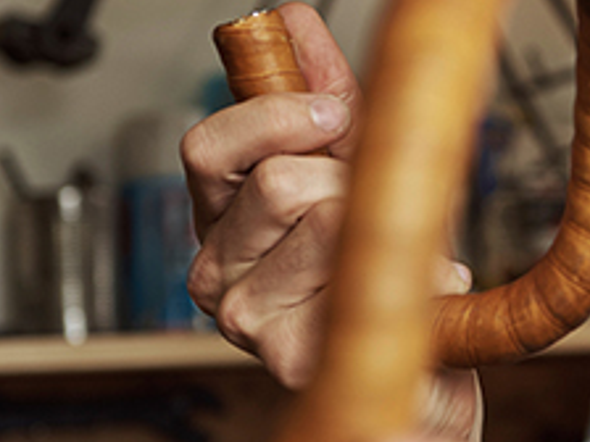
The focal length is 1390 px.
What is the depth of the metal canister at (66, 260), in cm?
140.2
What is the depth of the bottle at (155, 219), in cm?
142.6
